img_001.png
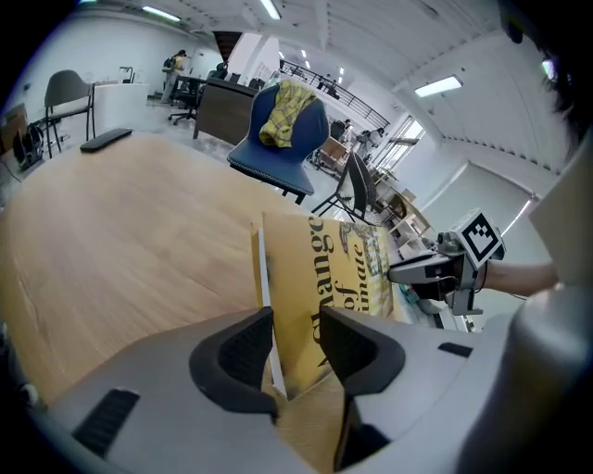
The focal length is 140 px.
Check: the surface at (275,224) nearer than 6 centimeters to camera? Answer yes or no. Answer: No
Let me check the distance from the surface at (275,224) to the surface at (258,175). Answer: 45.0 centimeters
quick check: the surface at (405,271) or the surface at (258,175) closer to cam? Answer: The surface at (405,271)
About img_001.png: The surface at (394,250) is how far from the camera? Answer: 208.1 centimeters
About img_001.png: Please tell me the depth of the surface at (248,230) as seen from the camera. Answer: 21.3 centimeters
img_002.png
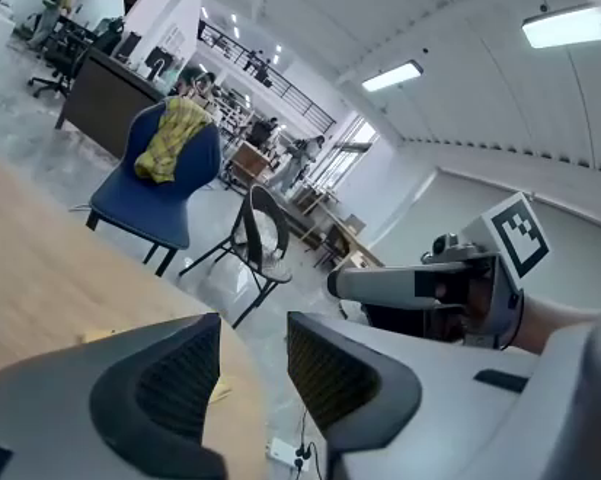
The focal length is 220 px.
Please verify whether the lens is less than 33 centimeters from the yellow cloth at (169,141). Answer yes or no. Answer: No
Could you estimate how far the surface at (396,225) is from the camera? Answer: 370.5 centimeters
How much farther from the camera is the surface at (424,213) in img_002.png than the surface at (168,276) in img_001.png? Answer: 323.1 centimeters
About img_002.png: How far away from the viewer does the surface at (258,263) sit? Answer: 103.1 centimeters
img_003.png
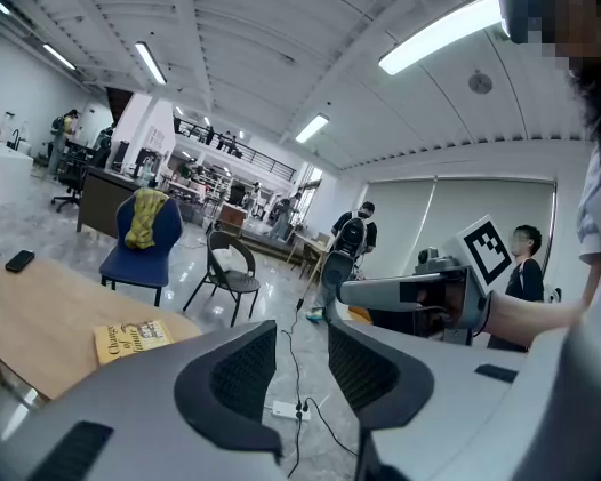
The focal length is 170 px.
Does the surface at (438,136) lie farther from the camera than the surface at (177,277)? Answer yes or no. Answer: Yes
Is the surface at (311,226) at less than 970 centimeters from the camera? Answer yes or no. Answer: Yes
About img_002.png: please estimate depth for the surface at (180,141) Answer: 76.2 centimeters
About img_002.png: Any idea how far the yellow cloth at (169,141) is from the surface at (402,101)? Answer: 361.5 centimeters
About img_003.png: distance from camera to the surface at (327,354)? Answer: 139.3 centimeters
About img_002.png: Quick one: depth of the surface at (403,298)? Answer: 16.1 centimeters
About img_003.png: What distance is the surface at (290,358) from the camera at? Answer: 120.3 centimeters
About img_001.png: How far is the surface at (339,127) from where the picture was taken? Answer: 335.2 centimeters
